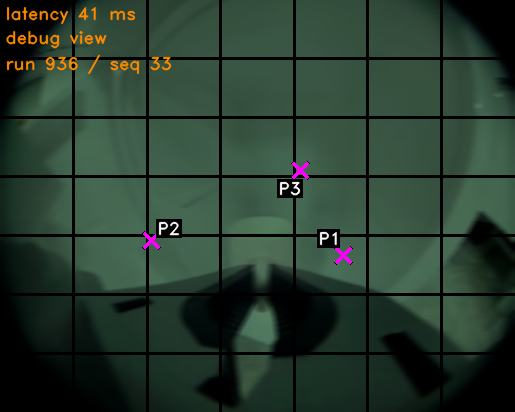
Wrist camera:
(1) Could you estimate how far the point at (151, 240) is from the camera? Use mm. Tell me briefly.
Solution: The camera is 122 mm from the point at (151, 240).
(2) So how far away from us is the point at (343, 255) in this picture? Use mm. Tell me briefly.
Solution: I'd say 206 mm.
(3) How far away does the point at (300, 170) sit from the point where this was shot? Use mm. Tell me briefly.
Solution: Roughly 213 mm from the viewpoint.
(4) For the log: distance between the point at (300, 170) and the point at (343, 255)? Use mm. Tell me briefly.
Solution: Somewhere around 191 mm.
